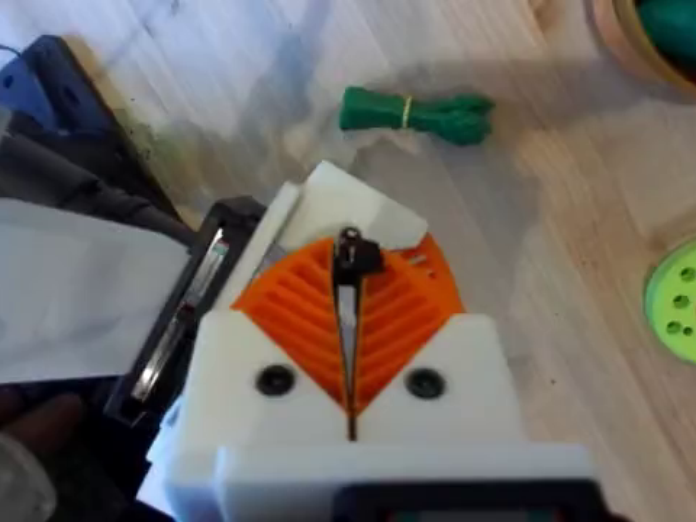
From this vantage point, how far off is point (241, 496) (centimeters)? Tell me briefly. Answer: In this image, the depth of point (241, 496) is roughly 10.3 centimeters.
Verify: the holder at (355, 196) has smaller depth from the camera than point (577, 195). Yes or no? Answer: Yes
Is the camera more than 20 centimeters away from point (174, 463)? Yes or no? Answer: No
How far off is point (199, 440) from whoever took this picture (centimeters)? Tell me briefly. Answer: Point (199, 440) sits 11.7 centimeters from the camera.
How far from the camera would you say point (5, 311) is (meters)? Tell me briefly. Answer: In this image, the depth of point (5, 311) is roughly 0.152 meters.
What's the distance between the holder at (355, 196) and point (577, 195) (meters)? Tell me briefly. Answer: The actual distance between the holder at (355, 196) and point (577, 195) is close to 0.216 meters.
